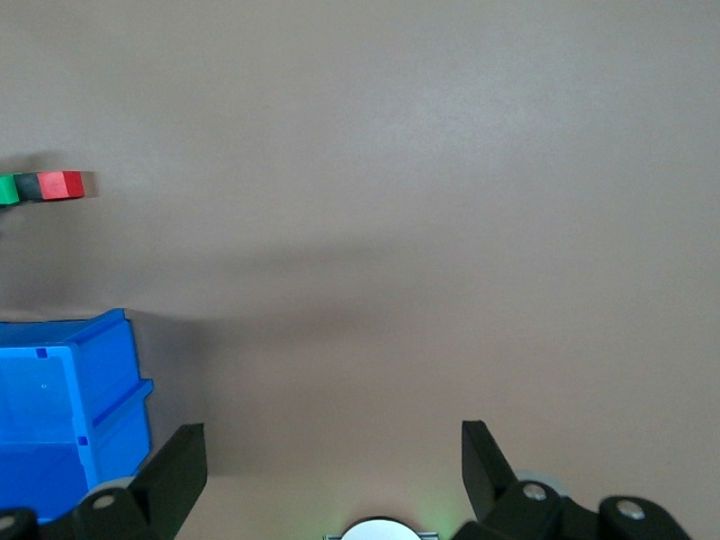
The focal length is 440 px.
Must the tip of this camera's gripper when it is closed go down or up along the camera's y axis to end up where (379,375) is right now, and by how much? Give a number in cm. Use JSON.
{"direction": "down", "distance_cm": 9.2}

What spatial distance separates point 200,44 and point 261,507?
697mm

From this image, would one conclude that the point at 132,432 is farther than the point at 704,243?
Yes

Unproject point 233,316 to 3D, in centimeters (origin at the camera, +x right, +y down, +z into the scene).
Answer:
(-18.9, 6.6, 63.6)

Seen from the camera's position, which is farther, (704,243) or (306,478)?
(306,478)

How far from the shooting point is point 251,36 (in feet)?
1.806

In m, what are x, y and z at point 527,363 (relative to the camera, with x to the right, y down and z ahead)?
(0.235, 0.132, 0.621)

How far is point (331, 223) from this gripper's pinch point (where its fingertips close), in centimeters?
45.1

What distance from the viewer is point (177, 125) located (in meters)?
0.581

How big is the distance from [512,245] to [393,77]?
0.886 ft

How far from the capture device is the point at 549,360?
0.618 m

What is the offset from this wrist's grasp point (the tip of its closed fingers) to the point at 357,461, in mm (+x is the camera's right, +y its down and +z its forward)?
(2, 236, 511)

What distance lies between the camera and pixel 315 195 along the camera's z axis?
0.589m

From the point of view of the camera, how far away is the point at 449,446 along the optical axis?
2.156ft

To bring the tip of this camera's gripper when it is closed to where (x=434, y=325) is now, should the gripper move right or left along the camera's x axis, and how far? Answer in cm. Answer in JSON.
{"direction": "right", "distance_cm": 11.3}

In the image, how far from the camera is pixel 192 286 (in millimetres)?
630

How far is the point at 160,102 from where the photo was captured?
0.576 metres

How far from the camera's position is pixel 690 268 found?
22.68 inches

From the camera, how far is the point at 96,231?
62.2cm

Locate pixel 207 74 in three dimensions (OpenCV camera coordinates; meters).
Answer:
(-0.203, -0.257, 0.565)

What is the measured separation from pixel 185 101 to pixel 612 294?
2.072ft

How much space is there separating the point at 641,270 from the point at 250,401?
1.932 feet

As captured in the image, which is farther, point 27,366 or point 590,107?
point 27,366

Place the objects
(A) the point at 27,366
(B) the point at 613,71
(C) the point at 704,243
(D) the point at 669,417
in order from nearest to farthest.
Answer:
1. (B) the point at 613,71
2. (C) the point at 704,243
3. (D) the point at 669,417
4. (A) the point at 27,366

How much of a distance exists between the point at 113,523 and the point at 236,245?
0.539m

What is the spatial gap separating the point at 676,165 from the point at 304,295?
1.696ft

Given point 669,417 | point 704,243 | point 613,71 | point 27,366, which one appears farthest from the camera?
point 27,366
